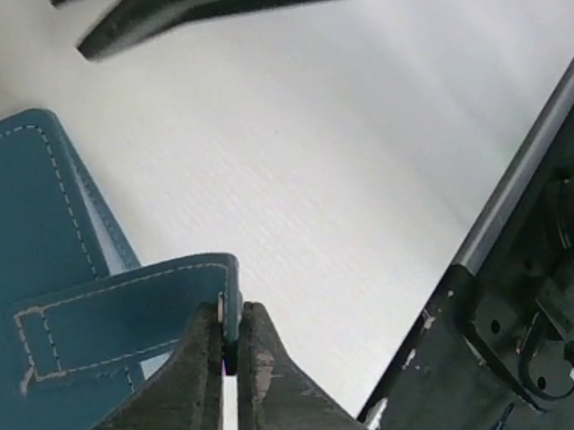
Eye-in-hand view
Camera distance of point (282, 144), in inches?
10.4 inches
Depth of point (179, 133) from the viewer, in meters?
0.240 meters
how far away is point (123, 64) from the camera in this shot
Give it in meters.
0.232 meters
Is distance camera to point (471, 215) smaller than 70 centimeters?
yes
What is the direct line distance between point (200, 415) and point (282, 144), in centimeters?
19.0 centimeters
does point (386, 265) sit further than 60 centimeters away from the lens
no
